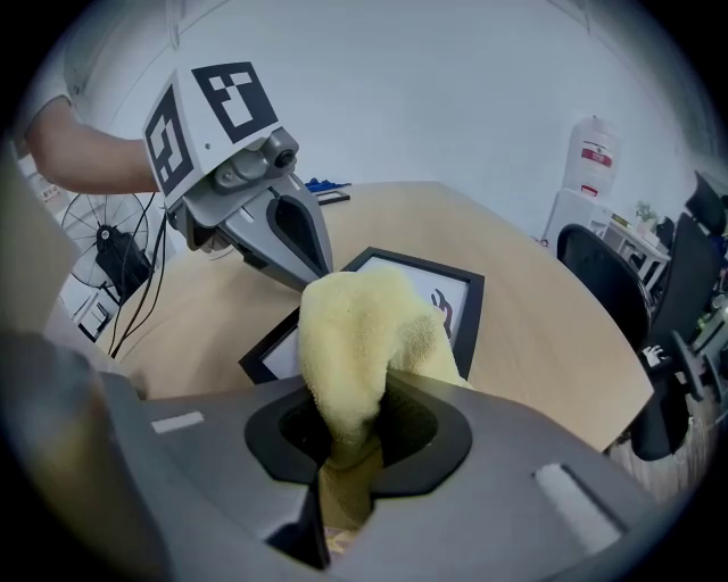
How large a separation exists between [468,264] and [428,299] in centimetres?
9.7

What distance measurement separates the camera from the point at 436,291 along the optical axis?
159 millimetres

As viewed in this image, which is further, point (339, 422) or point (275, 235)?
point (275, 235)

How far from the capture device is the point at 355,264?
0.206 m

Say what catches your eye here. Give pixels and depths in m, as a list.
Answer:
- yellow cloth [357,335]: 0.075 m

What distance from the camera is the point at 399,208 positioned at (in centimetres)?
40.1

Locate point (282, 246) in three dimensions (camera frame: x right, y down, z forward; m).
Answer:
(-0.064, -0.031, 0.125)

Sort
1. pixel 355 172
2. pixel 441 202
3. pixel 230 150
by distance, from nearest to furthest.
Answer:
pixel 230 150 → pixel 441 202 → pixel 355 172

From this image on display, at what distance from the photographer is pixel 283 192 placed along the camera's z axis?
13.0cm

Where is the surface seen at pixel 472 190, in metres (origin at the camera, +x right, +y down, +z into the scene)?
(0.568, -0.506, 0.748)

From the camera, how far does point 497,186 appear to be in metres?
0.710

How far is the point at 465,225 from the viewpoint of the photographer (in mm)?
296

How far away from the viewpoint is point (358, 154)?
0.693m

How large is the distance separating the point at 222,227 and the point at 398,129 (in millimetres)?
885

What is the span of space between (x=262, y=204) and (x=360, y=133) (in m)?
0.822

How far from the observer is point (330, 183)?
754 millimetres

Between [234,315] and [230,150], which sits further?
[234,315]

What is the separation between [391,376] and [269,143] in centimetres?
17.3
